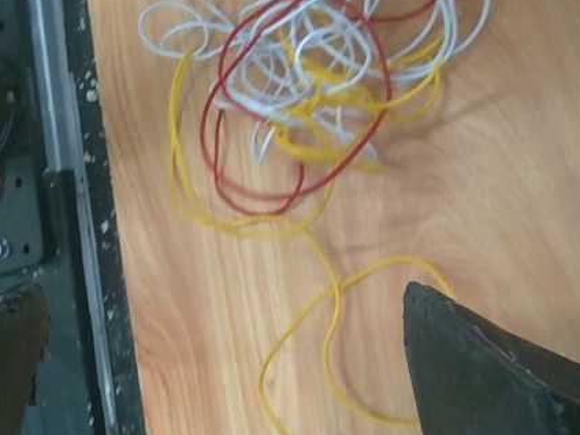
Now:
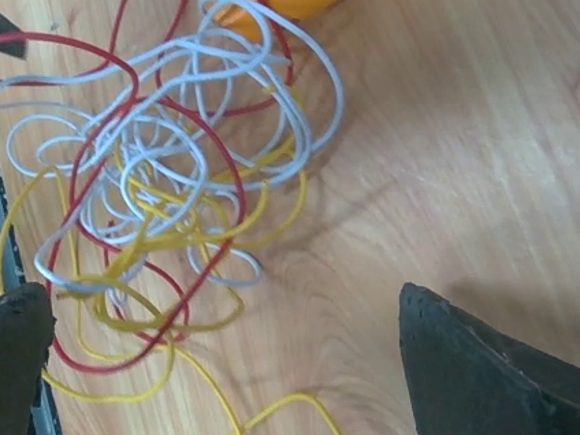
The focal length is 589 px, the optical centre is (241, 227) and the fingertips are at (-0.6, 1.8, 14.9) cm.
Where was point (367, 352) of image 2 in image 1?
[469, 225]
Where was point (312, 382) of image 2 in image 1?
[411, 249]
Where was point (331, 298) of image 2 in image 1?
[441, 180]
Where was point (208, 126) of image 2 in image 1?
[365, 21]
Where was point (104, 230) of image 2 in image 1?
[260, 96]
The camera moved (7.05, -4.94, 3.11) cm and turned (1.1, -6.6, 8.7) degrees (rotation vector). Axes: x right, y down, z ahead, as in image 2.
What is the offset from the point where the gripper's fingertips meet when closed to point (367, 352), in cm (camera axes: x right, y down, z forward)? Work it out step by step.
Match in image 1: (469, 225)
Lens distortion: small
With the camera's turn undone = (469, 225) rotated by (-1.1, 6.6, -8.7) degrees = (548, 195)
Parallax in x = 548 - 367 = 181 px
Pixels from centre = 548 - 241 = 307 px
Depth = (focal length * move right - pixels from centre * move ahead) / parallax = (589 * 7.05 - 307 * 3.11) / 181 = (4152.45 - 954.77) / 181 = 3197.68 / 181 = 17.7 cm
Right of the camera = (x - centre x) * depth / focal length = (367 - 241) * 17.7 / 589 = 3.8 cm
Down from the camera = (y - centre y) * depth / focal length = (352 - 227) * 17.7 / 589 = 3.8 cm
Offset = (right, down, depth) - fingertips = (3.8, 3.8, 17.7) - (-0.6, 1.8, 14.9) = (4.4, 2.0, 2.8) cm
Is that point where the fingertips would close? no
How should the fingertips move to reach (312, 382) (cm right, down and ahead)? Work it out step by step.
Match in image 1: (411, 249)
Lens distortion: small
With the camera's turn undone = (411, 249) rotated by (-1.1, 6.6, -8.7) degrees = (490, 229)
Parallax in x = 490 - 312 = 178 px
Pixels from centre = 490 - 241 = 249 px
Depth = (focal length * move right - pixels from centre * move ahead) / parallax = (589 * 7.05 - 249 * 3.11) / 178 = (4152.45 - 774.39) / 178 = 3378.06 / 178 = 19.0 cm
Right of the camera = (x - centre x) * depth / focal length = (312 - 241) * 19.0 / 589 = 2.3 cm
Down from the camera = (y - centre y) * depth / focal length = (382 - 227) * 19.0 / 589 = 5.0 cm
Offset = (right, down, depth) - fingertips = (2.3, 5.0, 19.0) - (-0.6, 1.8, 14.9) = (2.9, 3.2, 4.1) cm
Is that point where the fingertips would close? no
